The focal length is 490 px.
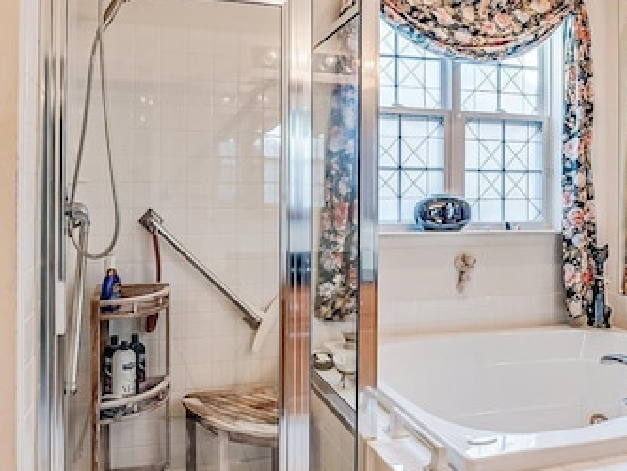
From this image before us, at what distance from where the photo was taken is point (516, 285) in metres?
2.62

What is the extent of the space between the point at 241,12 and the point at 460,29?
1250 millimetres

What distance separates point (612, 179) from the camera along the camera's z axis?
2701 mm

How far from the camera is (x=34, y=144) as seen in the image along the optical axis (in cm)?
114

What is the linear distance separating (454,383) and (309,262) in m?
1.13

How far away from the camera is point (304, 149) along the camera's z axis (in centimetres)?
149

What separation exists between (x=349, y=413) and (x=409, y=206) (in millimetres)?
1173

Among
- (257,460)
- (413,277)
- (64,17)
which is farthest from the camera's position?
(413,277)

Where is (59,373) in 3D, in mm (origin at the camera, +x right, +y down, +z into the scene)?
(-721, 384, 1389)

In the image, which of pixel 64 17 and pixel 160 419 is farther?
pixel 160 419

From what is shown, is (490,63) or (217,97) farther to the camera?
(490,63)

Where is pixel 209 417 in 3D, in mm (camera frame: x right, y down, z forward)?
(-386, 653, 1856)

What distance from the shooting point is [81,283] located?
5.23ft

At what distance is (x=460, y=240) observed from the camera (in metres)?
2.49

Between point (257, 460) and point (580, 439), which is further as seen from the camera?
point (257, 460)

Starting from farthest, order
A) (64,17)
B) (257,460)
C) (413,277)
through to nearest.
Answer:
(413,277) → (257,460) → (64,17)

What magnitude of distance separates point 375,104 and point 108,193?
102cm

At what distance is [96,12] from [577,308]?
8.18 ft

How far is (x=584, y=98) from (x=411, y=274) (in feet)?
4.06

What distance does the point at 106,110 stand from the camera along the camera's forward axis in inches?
66.5

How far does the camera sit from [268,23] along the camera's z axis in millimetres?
1467

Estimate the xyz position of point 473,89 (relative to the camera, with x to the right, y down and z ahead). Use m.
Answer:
(0.81, -0.76, 2.53)

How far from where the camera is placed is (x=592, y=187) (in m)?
2.56
